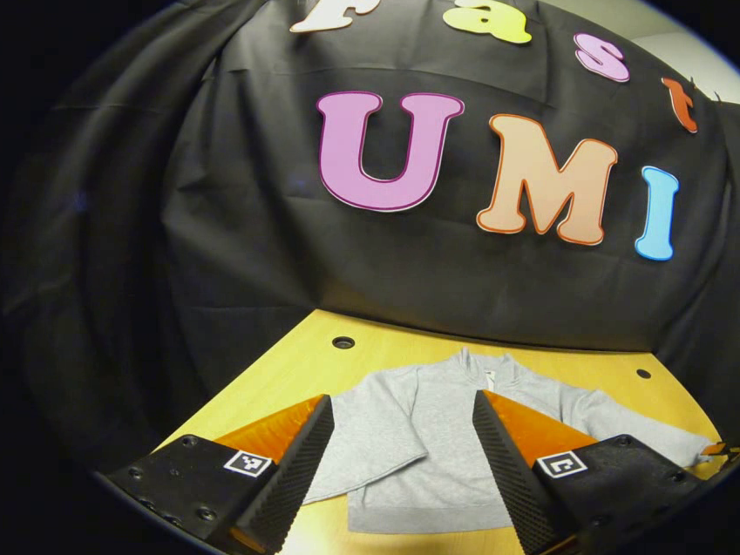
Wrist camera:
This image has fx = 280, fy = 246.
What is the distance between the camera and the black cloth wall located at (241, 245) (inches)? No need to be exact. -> 26in.
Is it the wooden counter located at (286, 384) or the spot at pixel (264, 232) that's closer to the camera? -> The wooden counter located at (286, 384).
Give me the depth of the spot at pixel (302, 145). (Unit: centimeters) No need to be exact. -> 56cm.
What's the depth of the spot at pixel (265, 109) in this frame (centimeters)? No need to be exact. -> 53cm.
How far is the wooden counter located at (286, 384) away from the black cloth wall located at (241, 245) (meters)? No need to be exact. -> 0.40m.
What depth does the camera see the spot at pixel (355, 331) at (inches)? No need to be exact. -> 26in.
